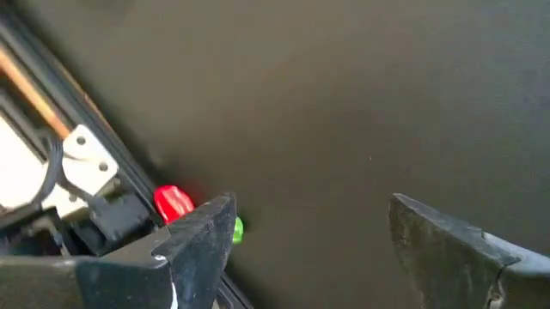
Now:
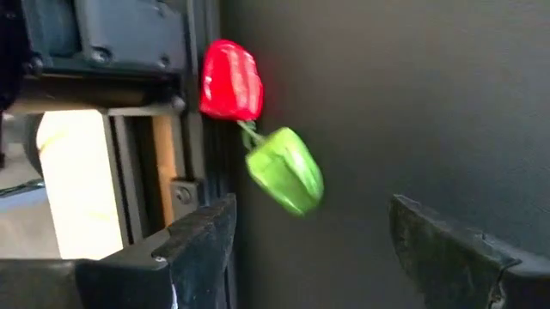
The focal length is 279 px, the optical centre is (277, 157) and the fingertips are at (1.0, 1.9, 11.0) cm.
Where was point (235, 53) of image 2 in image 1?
[169, 191]
